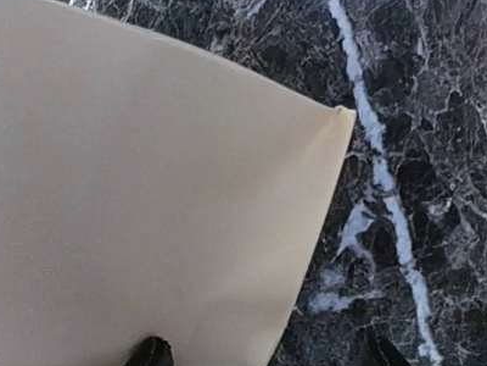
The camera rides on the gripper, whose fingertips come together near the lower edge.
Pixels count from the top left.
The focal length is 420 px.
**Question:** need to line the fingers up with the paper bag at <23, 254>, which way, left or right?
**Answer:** left

